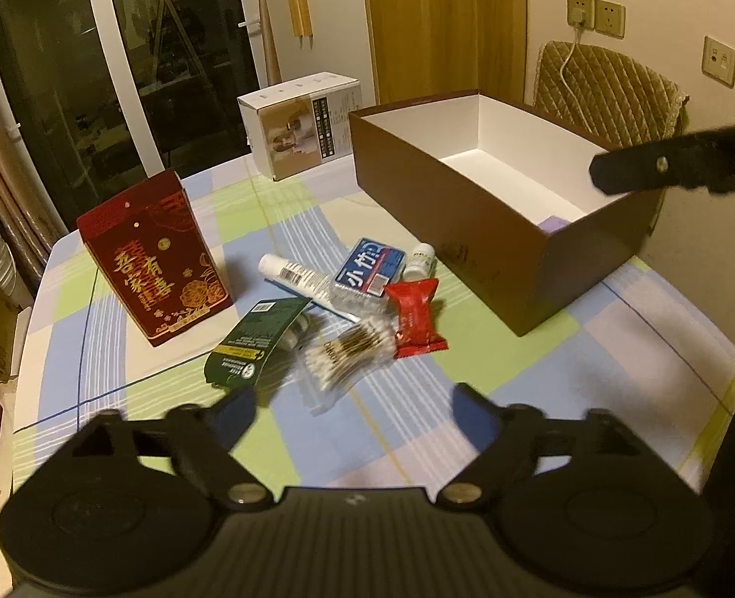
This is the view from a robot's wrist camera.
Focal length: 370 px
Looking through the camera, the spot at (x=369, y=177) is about 49.3 cm away.
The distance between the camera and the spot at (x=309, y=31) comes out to 85.8 cm.
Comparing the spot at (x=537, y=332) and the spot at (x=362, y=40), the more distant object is the spot at (x=362, y=40).
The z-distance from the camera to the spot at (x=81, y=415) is 30.0 cm.
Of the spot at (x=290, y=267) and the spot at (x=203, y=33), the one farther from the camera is the spot at (x=203, y=33).
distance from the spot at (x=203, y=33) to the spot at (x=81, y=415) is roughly 180.9 cm
